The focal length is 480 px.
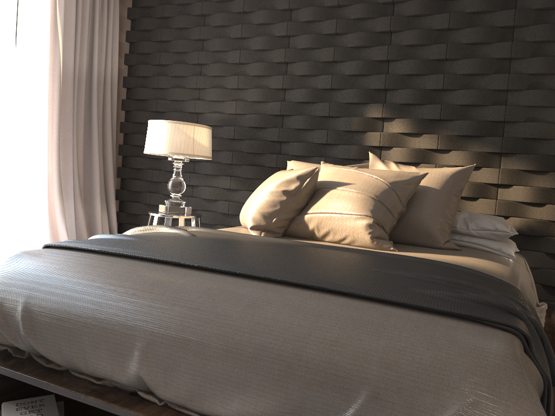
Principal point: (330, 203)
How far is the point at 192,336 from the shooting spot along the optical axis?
128 cm

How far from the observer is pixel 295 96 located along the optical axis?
11.7 feet

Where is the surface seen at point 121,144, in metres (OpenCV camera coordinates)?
(-1.89, -0.53, 4.33)

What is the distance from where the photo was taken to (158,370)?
129cm

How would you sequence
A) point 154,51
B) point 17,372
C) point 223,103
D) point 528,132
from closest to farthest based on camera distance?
point 17,372, point 528,132, point 223,103, point 154,51

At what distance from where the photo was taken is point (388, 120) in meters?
3.33

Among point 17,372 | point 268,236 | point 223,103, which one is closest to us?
point 17,372

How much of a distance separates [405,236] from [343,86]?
140 centimetres

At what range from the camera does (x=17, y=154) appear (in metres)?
3.38

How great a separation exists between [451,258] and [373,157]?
897mm

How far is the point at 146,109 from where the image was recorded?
4.14 m

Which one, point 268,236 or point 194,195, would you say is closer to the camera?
point 268,236

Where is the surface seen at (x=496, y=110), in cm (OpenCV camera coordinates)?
(106, -59, 303)

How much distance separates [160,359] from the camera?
129 centimetres

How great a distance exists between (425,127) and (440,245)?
41.9 inches

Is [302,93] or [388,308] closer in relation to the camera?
[388,308]

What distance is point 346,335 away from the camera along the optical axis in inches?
47.0

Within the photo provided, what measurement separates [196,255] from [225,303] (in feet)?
1.24

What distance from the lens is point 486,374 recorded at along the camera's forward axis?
3.52 ft

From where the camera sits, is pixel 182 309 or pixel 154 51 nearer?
pixel 182 309

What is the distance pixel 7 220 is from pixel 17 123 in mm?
690

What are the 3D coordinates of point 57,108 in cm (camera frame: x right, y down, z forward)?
(-204, -71, 357)

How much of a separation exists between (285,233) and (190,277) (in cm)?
99
